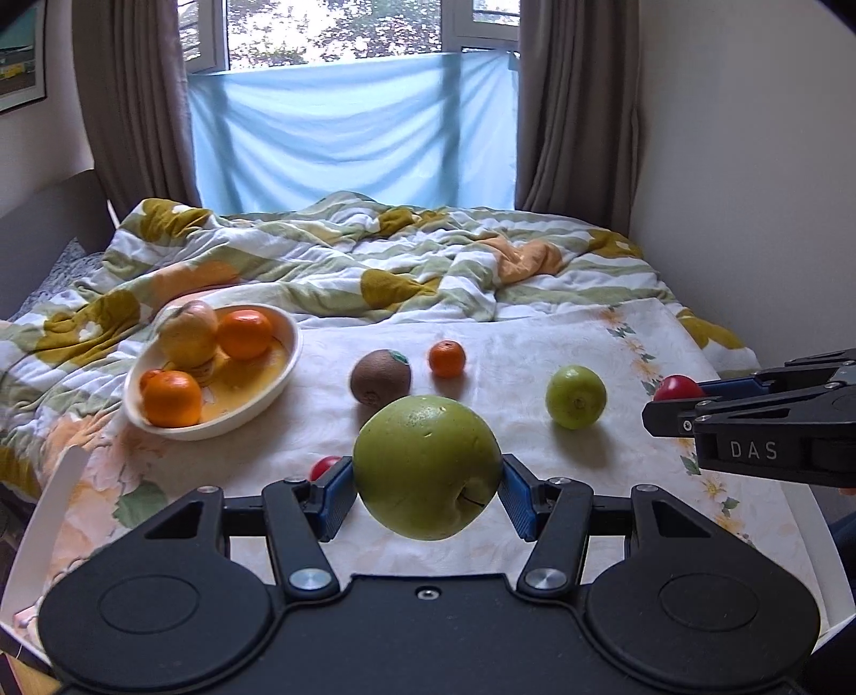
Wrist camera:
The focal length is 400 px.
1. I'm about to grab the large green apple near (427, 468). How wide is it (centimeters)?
4.8 cm
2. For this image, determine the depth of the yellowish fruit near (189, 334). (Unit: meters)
That's 0.338 m.
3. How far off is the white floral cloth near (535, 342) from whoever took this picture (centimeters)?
Its depth is about 40.9 cm.
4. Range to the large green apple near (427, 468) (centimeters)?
It's about 11.7 cm away.
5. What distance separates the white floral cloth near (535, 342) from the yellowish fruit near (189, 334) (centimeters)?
The distance is about 35.3 cm.
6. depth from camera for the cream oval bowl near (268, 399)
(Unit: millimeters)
About 314 mm from the camera.
